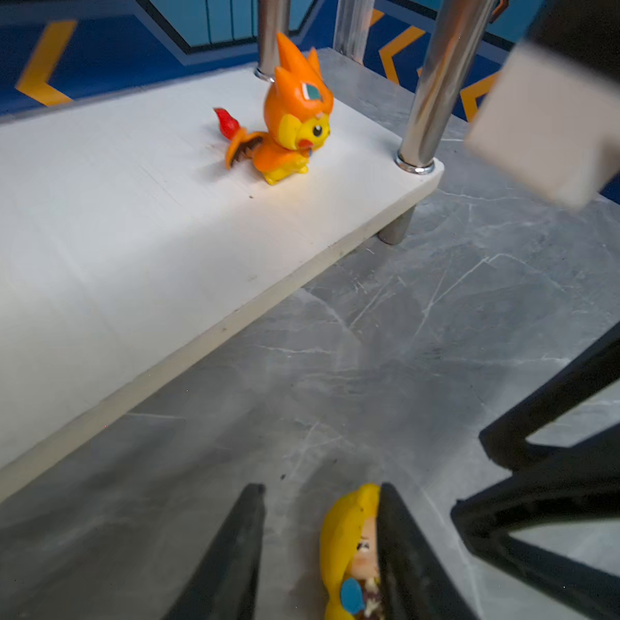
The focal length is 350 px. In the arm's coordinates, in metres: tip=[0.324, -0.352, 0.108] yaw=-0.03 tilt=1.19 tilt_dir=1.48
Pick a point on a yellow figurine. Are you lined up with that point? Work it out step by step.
Yellow figurine: at (350, 568)
Going straight down, the gripper lands at: (288, 558)
Error right in the picture ≈ 0.020 m
Error up in the picture ≈ -0.007 m
Picture right, in the arm's axes = (cos(yaw), sin(yaw)) = (cos(-0.03), sin(-0.03)) = (1.000, -0.030)
Picture up, in the arm's axes = (-sin(yaw), cos(yaw)) = (0.030, 1.000)
Move = error right × picture right + error up × picture up = 0.020 × (1.000, -0.030) + (-0.007) × (0.030, 1.000) = (0.020, -0.008) m
New position = tip + move = (0.324, -0.352) + (0.020, -0.008) = (0.344, -0.360) m
Distance to move = √(0.020² + (-0.008)²) = 0.022 m
Lined up (within 0.02 m)? 0.022 ≥ 0.02, so no
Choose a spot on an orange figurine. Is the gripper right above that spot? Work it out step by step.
Orange figurine: at (298, 104)
Going straight down, the gripper lands at: (288, 558)
Error right in the picture ≈ -0.012 m, after correcting for the viewing angle (in raw pixels, the point is right of the landing spot)
Error up in the picture ≈ 0.162 m
Picture right, in the arm's axes = (cos(yaw), sin(yaw)) = (cos(-0.03), sin(-0.03)) = (1.000, -0.030)
Picture up, in the arm's axes = (-sin(yaw), cos(yaw)) = (0.030, 1.000)
Move = error right × picture right + error up × picture up = -0.012 × (1.000, -0.030) + 0.162 × (0.030, 1.000) = (-0.007, 0.162) m
New position = tip + move = (0.324, -0.352) + (-0.007, 0.162) = (0.317, -0.190) m
Distance to move = √((-0.007)² + 0.162²) = 0.162 m
Lined up (within 0.02 m)? 0.162 ≥ 0.02, so no
